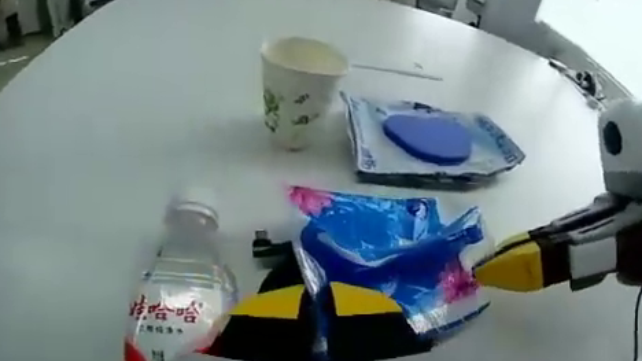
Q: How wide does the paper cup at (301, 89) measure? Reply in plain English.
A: It's about 0.059 m across.
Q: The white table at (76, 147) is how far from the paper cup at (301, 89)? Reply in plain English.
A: The distance is about 0.221 m.
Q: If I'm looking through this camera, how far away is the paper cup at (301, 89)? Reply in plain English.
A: Maybe 0.207 m.
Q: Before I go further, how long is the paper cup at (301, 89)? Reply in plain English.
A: close to 0.096 m
